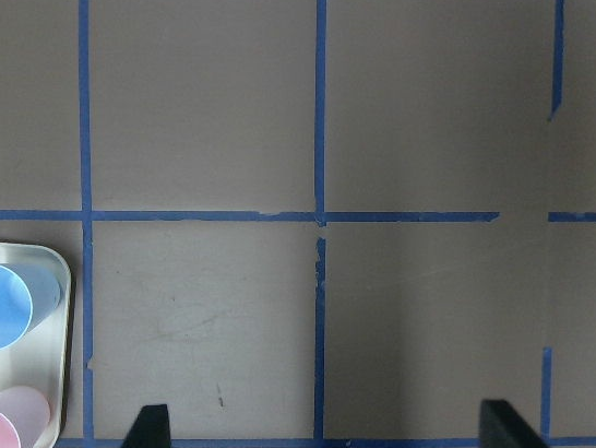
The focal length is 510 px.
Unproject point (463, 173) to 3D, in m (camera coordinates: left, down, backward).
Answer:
(-0.171, -0.053, -0.531)

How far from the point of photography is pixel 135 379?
52.3cm

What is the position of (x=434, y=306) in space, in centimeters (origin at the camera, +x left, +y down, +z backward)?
(-14.3, 8.7, -53.5)

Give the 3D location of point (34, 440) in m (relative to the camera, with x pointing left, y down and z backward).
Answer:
(0.251, 0.207, -0.471)

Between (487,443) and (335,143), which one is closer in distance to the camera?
(487,443)

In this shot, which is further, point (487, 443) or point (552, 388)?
point (552, 388)

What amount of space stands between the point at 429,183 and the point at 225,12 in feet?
0.891

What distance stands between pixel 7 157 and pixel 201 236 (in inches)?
8.41

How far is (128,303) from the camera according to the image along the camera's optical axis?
52.0 centimetres

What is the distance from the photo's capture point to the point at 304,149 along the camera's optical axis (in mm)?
523

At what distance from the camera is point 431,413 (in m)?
0.538

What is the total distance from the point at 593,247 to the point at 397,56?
286 mm

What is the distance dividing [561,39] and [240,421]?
51.8 cm

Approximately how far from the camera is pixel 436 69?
52.7cm

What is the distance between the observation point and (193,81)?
20.29 inches

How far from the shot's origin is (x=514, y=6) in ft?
1.733

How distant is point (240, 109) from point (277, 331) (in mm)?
233

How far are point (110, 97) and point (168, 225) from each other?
0.467 feet

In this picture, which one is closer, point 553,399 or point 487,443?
point 487,443

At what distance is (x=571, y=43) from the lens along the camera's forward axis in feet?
1.747

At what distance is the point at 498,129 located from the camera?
1.744 feet
